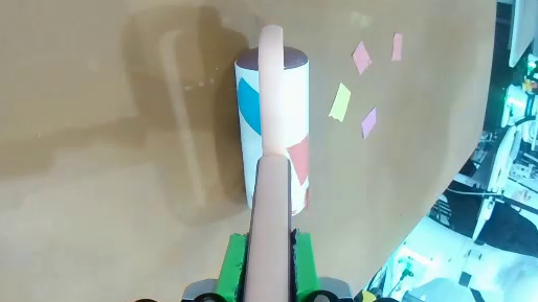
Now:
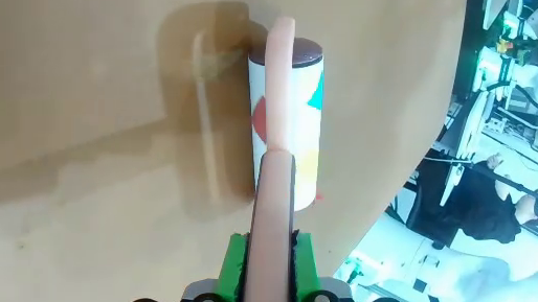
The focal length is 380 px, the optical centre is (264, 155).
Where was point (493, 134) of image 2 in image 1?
[520, 180]
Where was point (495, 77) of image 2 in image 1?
[522, 113]
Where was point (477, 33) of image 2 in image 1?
[504, 73]
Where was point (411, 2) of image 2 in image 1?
[457, 17]
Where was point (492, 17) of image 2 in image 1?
[517, 56]
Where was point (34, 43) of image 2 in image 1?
out of view
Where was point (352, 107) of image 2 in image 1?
[422, 84]
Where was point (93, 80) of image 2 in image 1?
[315, 5]
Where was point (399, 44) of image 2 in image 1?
[450, 47]
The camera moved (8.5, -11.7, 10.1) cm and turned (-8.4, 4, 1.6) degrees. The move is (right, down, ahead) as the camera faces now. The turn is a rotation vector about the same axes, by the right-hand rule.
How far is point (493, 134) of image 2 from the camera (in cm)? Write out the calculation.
Match in image 1: (520, 180)
Lens distortion: too large to triangulate
Estimated depth: about 395.3 cm
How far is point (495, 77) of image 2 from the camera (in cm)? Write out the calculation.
Match in image 1: (522, 113)
Lens distortion: too large to triangulate
Estimated depth: about 147.1 cm
